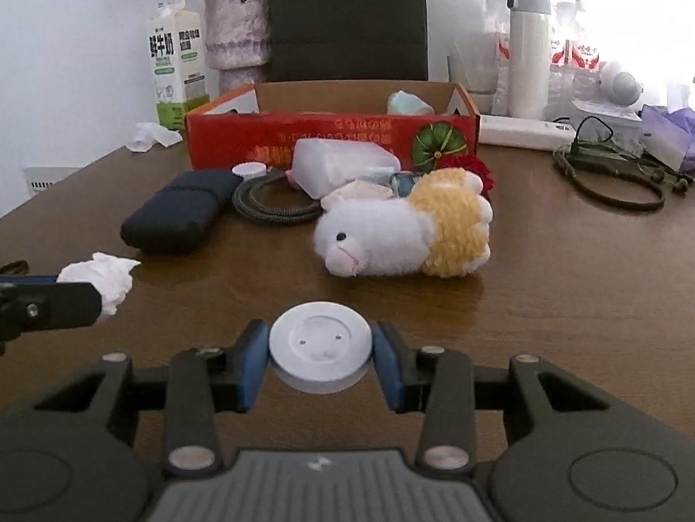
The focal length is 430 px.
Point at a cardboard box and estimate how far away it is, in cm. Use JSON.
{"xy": [256, 122], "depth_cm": 45.5}
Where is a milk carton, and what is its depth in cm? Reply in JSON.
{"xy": [175, 30], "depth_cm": 64.3}
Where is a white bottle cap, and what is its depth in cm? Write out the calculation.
Position in the image: (321, 342)
Endpoints: (269, 347), (371, 347)
Size in the image = 371 - 269 = 102 px
True size ≈ 2.9 cm
Distance = focal length * true size / size in the image = 430 * 2.9 / 102 = 12.2 cm
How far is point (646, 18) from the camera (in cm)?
54.3
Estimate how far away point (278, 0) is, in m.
0.64
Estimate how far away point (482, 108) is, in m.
0.63
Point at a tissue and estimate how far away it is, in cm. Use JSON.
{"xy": [107, 271], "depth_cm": 18.2}
